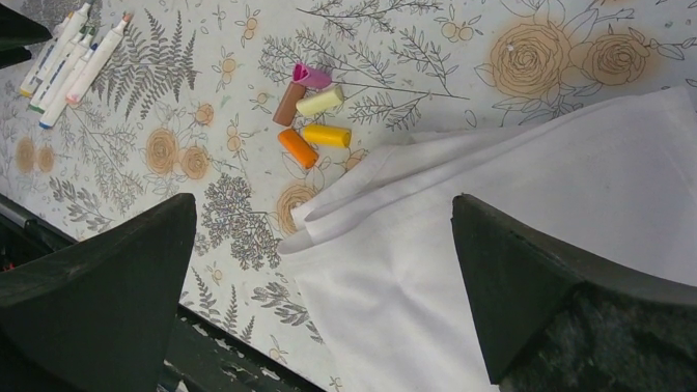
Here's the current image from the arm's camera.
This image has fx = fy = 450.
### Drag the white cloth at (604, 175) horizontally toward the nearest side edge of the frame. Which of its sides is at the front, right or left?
right

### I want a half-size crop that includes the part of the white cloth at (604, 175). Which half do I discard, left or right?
left

